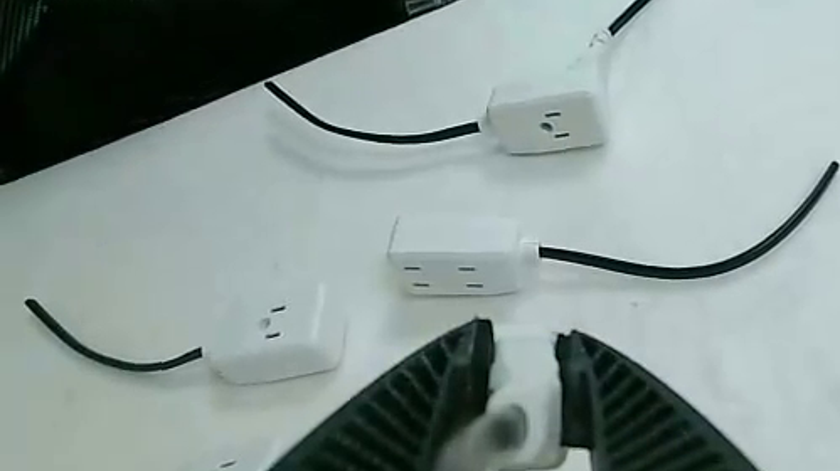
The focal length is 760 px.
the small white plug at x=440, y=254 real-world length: 2.2 inches
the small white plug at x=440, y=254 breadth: 1.2 inches
